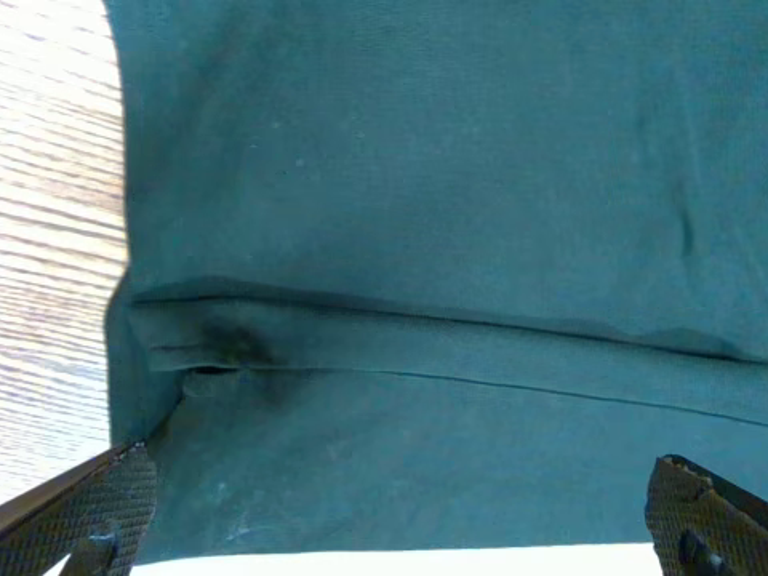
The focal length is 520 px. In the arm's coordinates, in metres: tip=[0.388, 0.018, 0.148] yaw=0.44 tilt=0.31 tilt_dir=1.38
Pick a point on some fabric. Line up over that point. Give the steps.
Fabric: at (522, 226)
Spot straight below the gripper: (343, 294)
Error right in the image: about 0.087 m
Error up in the image: about 0.031 m
Image right, in the arm's axes = (cos(yaw), sin(yaw)) = (cos(0.44), sin(0.44)) = (0.905, 0.426)
Image up, in the arm's axes = (-sin(yaw), cos(yaw)) = (-0.426, 0.905)
Move = error right * image right + error up * image up = 0.087 * (0.905, 0.426) + 0.031 * (-0.426, 0.905) = (0.066, 0.065) m
Goal = tip + move = (0.388, 0.018) + (0.066, 0.065) = (0.454, 0.083) m
Length of the move = sqrt(0.066^2 + 0.065^2) = 0.093 m
Lined up already (within 0.02 m)? 0.093 >= 0.02, so no
